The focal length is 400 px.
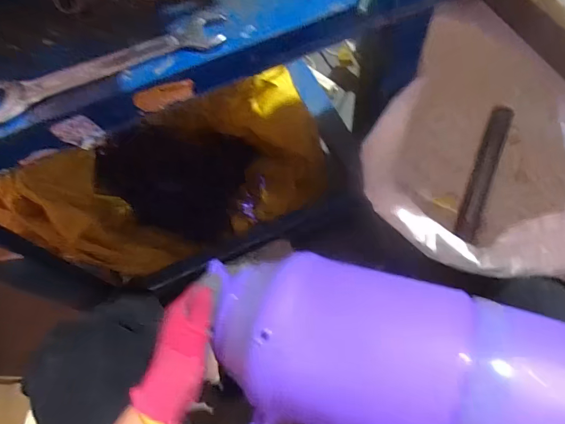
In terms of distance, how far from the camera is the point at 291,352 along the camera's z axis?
32.0 cm

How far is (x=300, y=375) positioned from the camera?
0.316m

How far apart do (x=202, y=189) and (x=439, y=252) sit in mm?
614

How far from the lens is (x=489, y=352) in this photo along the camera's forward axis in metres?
0.288

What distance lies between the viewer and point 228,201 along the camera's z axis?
101.0 centimetres

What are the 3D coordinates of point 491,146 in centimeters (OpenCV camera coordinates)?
(31.0, -9.8, 58.2)

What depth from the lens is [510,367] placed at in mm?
282

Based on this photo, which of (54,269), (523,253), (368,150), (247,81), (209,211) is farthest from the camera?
(209,211)

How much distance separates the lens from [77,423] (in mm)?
405

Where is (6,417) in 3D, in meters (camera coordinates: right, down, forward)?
(-0.401, 0.299, 0.605)

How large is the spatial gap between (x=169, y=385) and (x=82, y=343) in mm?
113

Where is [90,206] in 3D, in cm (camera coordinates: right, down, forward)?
(-34.0, -1.0, 73.9)

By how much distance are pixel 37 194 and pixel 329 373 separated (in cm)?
54.9

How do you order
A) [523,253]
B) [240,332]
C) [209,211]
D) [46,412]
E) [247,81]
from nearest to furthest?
[240,332] < [46,412] < [523,253] < [247,81] < [209,211]

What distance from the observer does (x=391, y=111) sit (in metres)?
0.574

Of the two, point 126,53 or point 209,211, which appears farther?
point 209,211

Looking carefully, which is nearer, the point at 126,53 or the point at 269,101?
the point at 126,53

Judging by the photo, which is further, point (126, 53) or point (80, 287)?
point (80, 287)

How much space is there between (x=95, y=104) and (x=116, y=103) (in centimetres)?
1.8

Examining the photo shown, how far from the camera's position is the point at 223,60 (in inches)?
14.86

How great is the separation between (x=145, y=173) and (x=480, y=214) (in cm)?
68.3

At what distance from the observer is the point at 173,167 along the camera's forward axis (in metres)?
0.938

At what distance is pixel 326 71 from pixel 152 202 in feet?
2.091
